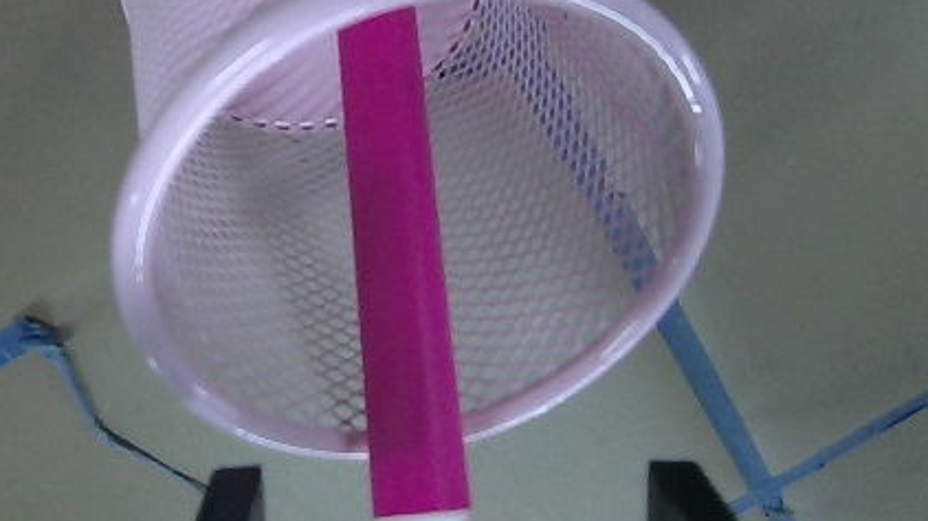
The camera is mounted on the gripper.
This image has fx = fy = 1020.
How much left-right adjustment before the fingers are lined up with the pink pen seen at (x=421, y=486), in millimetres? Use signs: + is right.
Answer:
-6
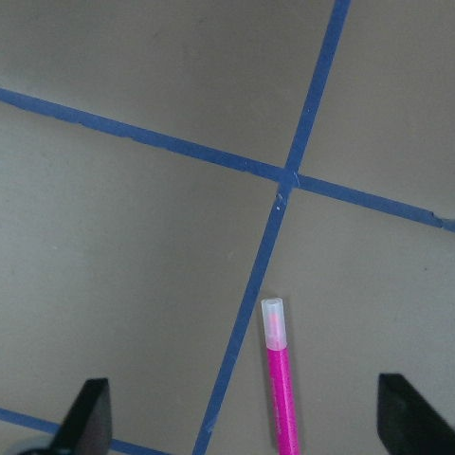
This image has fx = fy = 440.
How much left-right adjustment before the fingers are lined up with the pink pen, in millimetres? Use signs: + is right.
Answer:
34
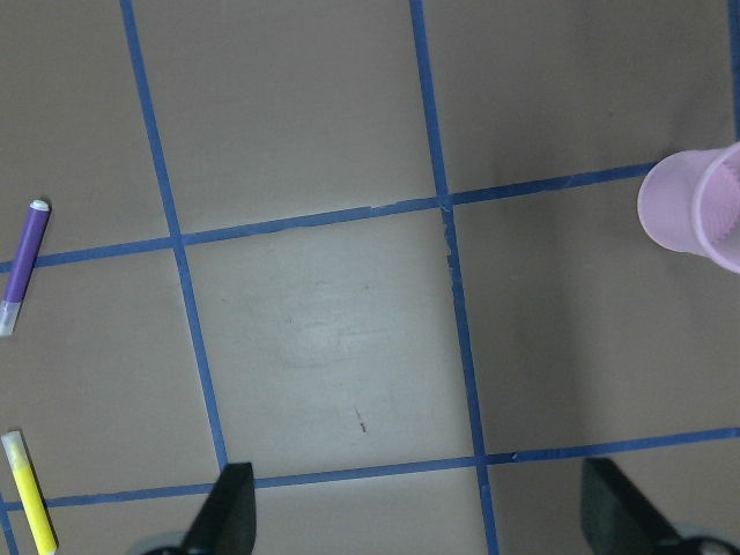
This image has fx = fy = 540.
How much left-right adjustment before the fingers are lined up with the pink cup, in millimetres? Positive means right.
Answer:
199
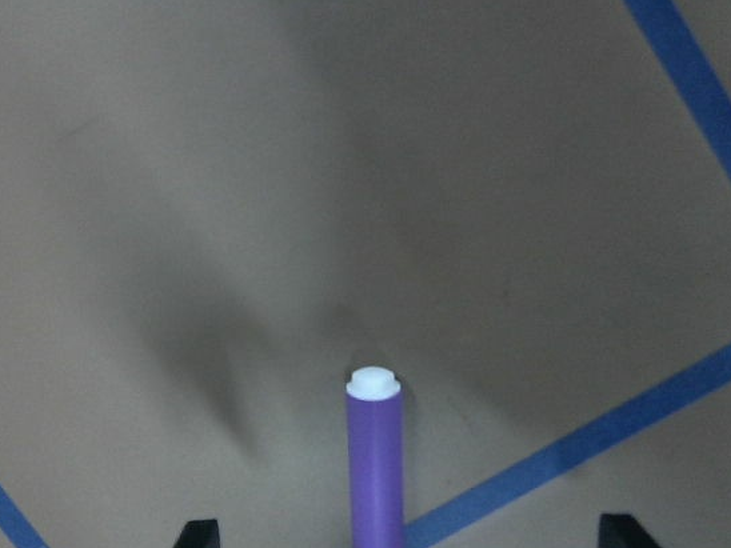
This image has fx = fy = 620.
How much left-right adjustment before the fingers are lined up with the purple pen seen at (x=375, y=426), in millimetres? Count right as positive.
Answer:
-7
